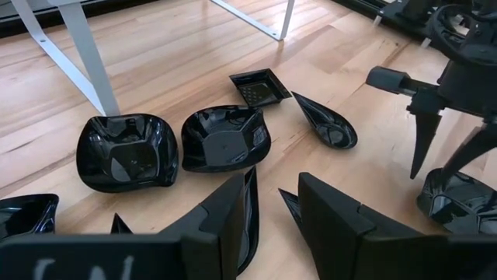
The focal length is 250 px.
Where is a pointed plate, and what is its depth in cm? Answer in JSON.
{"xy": [335, 131], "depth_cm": 30.3}
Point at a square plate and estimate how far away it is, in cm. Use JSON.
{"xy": [261, 89], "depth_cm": 34.1}
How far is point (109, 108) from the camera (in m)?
0.27
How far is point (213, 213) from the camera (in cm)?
7.0
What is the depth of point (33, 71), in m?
0.31
